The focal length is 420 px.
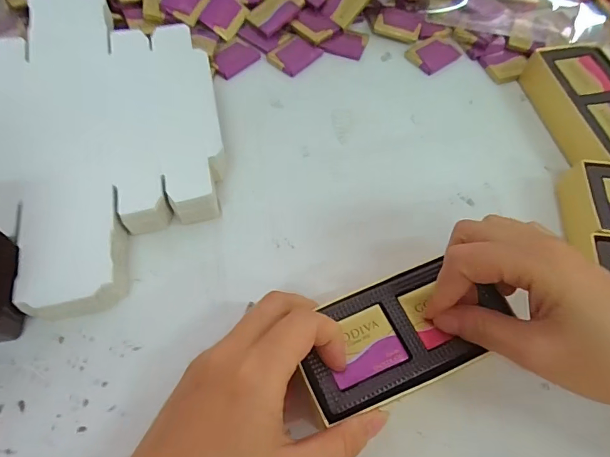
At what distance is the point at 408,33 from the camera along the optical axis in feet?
1.219

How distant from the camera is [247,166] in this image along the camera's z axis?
30.0 cm

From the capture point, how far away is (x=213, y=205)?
265 mm

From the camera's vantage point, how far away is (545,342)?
0.176m

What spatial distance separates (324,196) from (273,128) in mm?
70

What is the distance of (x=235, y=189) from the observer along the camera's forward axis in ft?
0.951

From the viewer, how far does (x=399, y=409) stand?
8.71 inches

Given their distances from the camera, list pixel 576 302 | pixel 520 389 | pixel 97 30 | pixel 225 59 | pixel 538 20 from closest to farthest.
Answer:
pixel 576 302, pixel 520 389, pixel 97 30, pixel 225 59, pixel 538 20

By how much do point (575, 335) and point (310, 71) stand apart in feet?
0.904

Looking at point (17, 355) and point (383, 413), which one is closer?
point (383, 413)

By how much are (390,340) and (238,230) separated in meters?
0.120

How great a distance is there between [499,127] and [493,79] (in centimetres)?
5.7

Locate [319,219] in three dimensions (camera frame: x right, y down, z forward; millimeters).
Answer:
(10, -6, 288)

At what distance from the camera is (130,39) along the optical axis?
12.39 inches

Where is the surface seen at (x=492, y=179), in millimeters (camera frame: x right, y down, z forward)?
(135, -35, 303)

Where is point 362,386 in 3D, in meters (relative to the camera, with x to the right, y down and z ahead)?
(0.028, 0.077, 0.203)

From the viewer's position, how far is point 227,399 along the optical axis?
16.6cm

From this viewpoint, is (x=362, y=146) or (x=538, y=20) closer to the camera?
(x=362, y=146)

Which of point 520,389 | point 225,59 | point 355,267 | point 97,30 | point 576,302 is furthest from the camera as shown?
point 225,59

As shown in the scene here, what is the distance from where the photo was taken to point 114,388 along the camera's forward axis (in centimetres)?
22.7

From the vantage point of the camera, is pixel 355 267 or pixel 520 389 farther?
pixel 355 267

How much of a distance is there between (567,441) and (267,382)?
171 mm

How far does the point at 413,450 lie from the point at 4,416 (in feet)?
0.696
